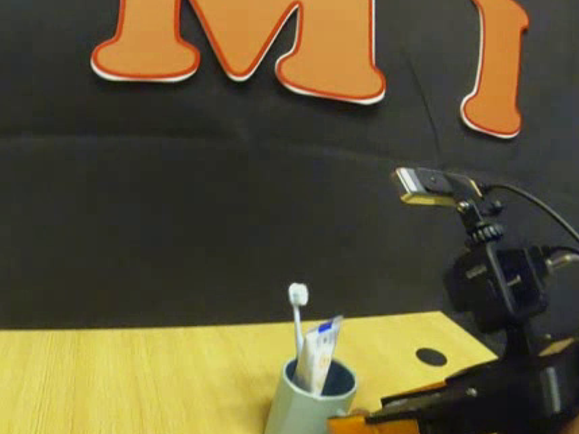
The actual distance between pixel 81,183 and pixel 147,289 is close to 7.7 in.
Pixel 316,111 appears at a camera distance of 22.6 in.
For pixel 147,289 versus pixel 81,183, the deeper object is pixel 147,289.
